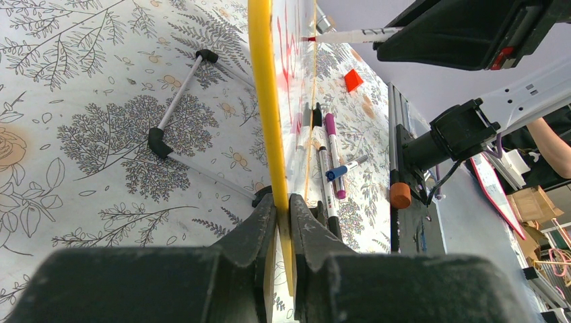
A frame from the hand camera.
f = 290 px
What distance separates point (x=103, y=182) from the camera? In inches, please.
About 7.3 inches from the camera.
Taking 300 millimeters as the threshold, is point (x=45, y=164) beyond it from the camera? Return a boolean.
False
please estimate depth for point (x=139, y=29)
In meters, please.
It's roughly 0.274 meters from the lens.
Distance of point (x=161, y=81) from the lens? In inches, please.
Approximately 10.3 inches.
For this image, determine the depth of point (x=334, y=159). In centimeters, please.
Somewhere near 38.1 centimeters.
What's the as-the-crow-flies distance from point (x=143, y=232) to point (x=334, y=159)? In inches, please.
roughly 10.0 inches
